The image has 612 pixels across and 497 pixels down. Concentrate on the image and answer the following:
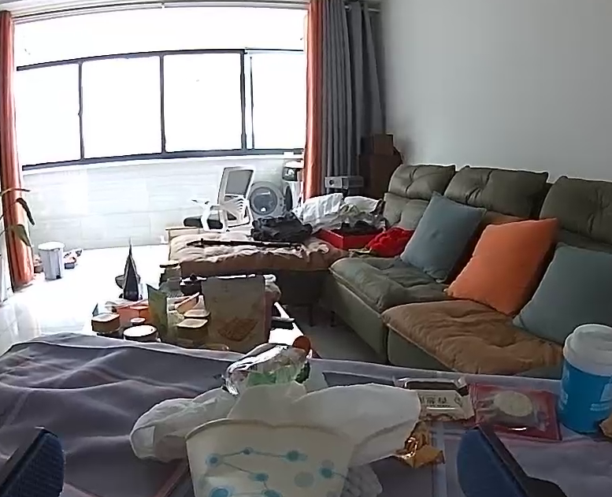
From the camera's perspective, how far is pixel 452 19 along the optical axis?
2893 millimetres

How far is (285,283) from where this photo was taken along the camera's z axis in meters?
2.61

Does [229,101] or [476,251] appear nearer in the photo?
[476,251]

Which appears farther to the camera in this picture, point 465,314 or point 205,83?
point 205,83

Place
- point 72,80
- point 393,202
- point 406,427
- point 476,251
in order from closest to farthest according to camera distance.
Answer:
point 406,427 → point 476,251 → point 393,202 → point 72,80

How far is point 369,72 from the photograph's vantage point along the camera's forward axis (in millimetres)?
3959

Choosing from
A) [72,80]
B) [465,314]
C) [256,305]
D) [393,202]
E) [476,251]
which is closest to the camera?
[256,305]

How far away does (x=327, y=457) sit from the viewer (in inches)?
9.41

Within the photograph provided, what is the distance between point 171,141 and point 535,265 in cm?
427.7

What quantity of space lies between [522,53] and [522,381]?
240.8 cm

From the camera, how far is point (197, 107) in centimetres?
506.4

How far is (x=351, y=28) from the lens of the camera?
386.0cm

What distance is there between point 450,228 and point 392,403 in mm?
2091

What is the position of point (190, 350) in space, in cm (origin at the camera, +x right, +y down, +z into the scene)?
(-11.6, 10.2, 46.9)

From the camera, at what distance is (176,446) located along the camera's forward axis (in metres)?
0.30

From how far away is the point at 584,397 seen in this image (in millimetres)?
328

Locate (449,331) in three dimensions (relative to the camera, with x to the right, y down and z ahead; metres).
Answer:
(0.475, 0.266, 1.532)

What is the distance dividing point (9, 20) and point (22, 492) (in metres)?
4.34

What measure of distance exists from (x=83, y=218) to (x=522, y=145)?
422.3cm

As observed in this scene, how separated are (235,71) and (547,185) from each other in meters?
3.95

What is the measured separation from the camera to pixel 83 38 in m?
4.13

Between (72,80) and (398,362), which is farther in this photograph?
(72,80)

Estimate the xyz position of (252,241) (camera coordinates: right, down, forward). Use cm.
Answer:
(-32.8, -4.4, 297.3)
